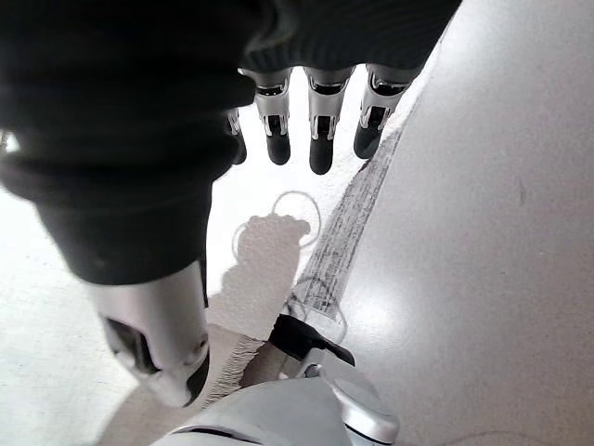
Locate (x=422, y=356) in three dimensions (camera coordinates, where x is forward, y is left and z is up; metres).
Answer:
(0.560, -0.266, -0.226)

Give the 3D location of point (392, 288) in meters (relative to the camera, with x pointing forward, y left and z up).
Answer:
(0.573, -0.213, -0.100)

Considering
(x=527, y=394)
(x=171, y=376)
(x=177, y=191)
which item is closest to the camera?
(x=177, y=191)

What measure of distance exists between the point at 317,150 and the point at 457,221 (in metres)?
0.486

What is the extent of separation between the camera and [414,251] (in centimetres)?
57.2

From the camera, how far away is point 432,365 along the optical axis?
0.557 m

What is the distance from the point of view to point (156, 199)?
0.066m

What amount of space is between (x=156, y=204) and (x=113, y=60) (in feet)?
0.092

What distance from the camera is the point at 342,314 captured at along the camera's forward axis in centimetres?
58.1

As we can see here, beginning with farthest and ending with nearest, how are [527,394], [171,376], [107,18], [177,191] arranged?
[527,394], [171,376], [177,191], [107,18]

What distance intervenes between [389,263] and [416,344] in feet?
0.525

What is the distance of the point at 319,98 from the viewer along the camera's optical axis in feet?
0.481

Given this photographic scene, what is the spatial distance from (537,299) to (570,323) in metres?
0.071

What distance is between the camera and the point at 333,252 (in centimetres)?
57.7

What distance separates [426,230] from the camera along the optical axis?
22.49 inches

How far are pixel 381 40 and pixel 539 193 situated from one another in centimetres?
66.0

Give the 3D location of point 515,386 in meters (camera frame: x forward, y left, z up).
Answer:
(0.537, -0.426, -0.273)

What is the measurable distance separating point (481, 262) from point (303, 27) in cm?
61.7

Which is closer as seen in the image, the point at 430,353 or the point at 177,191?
the point at 177,191

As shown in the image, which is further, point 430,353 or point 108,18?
point 430,353

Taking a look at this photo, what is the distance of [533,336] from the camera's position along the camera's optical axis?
53.6cm

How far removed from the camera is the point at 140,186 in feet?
0.203

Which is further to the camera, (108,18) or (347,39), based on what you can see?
(347,39)
